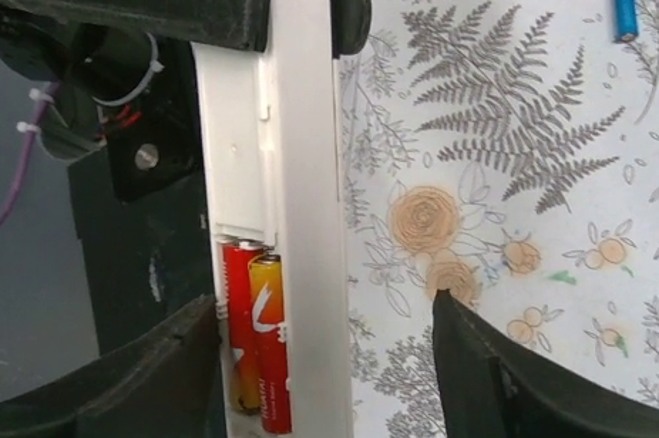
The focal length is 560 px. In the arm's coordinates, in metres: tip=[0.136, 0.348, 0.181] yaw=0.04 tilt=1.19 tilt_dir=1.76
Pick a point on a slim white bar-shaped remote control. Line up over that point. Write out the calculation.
Slim white bar-shaped remote control: at (299, 103)
Going straight down, the gripper lands at: (326, 308)
Offset right in the picture: about 0.010 m, ignoring height (the point only appears left of the landing spot because of the viewpoint)
Offset up in the picture: about 0.038 m
Picture right, in the arm's axes = (cos(yaw), sin(yaw)) = (cos(0.04), sin(0.04)) = (0.999, 0.040)
Picture up, in the arm's axes = (-sin(yaw), cos(yaw)) = (-0.040, 0.999)
Move = offset right * picture right + offset up * picture up = 0.010 * (0.999, 0.040) + 0.038 * (-0.040, 0.999) = (0.008, 0.038) m
New position = tip + move = (0.136, 0.348) + (0.008, 0.038) = (0.144, 0.386) m
Distance to move = sqrt(0.008^2 + 0.038^2) = 0.039 m
Lined up before the move (within 0.02 m)? 0.039 >= 0.02, so no
